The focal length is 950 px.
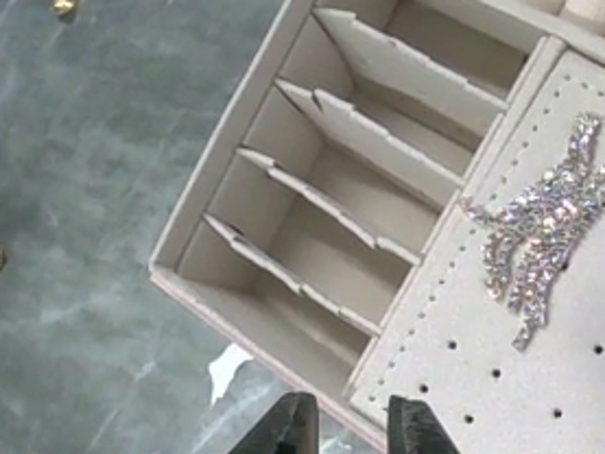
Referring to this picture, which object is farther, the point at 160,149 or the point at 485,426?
the point at 160,149

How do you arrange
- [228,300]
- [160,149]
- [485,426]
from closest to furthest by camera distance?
[485,426] < [228,300] < [160,149]

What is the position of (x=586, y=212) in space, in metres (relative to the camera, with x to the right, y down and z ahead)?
(0.063, -0.003, 0.204)

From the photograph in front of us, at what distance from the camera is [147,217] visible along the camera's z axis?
364 millimetres

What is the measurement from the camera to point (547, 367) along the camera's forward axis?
20.2 cm

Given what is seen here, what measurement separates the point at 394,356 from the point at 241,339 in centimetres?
4.0

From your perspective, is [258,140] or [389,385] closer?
[389,385]

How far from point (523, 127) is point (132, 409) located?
0.202 metres

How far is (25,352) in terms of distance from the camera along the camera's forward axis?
38.6cm

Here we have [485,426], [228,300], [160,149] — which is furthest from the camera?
[160,149]

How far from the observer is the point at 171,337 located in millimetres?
351

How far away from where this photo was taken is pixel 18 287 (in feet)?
1.289

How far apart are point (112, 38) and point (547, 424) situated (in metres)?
0.253

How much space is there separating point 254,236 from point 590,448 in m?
0.109

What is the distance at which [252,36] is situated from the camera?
0.353 meters

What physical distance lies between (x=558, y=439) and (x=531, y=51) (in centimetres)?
9.9

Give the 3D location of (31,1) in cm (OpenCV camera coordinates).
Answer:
(-11.1, -9.2, 41.1)

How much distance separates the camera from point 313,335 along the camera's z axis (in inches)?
9.65

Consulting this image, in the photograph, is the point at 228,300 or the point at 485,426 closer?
the point at 485,426

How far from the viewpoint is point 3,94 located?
0.411 metres

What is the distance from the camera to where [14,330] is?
39.0 cm

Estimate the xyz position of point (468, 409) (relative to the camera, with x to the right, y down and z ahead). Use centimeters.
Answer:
(3.7, 4.1, 20.8)
